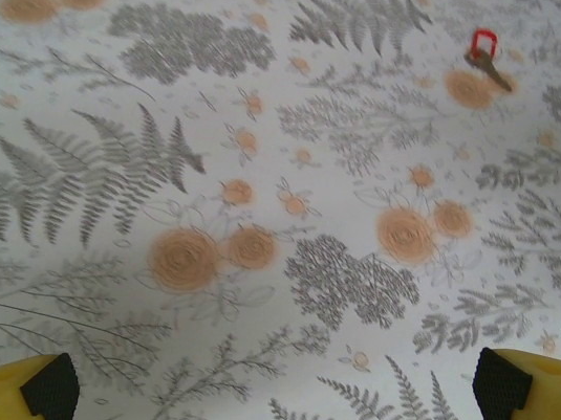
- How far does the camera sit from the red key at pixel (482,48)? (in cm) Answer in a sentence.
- From the lens, the red key at pixel (482,48) is about 40.1 centimeters away.
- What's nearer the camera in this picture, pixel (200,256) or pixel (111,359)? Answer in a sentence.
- When pixel (200,256) and pixel (111,359) are compared by distance to the camera, the closer is pixel (111,359).
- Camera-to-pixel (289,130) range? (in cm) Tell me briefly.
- The range from the camera to pixel (289,130) is 30.2 centimeters.
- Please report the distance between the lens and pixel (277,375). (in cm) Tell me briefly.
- The z-distance from the camera to pixel (277,375) is 21.7 centimeters.
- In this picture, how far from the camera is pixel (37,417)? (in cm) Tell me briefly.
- From the lens, pixel (37,417) is about 7.7 centimeters away.
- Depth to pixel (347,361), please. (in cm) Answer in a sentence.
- Relative to the camera, pixel (347,361) sits at a depth of 22.9 centimeters.
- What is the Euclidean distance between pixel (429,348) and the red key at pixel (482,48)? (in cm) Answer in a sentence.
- As the crow flies, pixel (429,348) to the red key at pixel (482,48) is 30.5 centimeters.
